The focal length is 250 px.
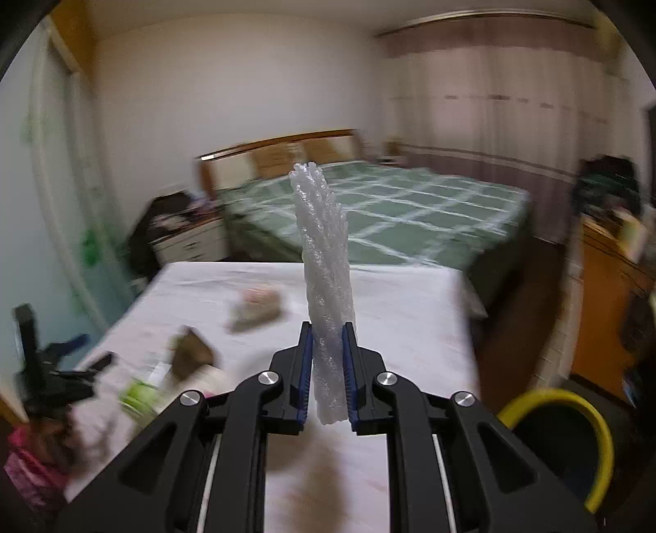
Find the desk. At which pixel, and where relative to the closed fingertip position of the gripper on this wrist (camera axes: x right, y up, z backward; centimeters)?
[410, 311], offset (12.1, -2.5, -21.5)

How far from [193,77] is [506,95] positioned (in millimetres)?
3138

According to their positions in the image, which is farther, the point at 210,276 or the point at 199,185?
the point at 199,185

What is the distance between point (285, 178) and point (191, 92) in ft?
4.338

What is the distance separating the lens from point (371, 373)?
0.275 feet

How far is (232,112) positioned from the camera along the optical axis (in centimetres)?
200.1

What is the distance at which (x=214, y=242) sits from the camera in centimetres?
195.7

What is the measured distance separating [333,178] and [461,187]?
1.160m

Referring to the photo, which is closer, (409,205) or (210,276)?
(210,276)

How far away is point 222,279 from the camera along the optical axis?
0.482 meters

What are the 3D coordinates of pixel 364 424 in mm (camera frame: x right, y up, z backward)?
(12, -48, -66)

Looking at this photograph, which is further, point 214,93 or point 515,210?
point 214,93

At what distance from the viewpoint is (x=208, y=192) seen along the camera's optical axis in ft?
6.819

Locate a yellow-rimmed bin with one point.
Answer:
(591, 414)

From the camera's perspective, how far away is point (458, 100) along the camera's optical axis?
6.959ft

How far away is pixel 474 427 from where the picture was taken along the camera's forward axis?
5.1 cm

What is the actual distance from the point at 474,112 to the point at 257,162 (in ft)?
7.957

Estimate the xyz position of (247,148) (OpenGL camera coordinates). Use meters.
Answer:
(-0.756, 1.178, -2.185)

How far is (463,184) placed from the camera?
166.9 cm

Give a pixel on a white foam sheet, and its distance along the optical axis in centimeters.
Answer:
(323, 262), 12.5 centimeters
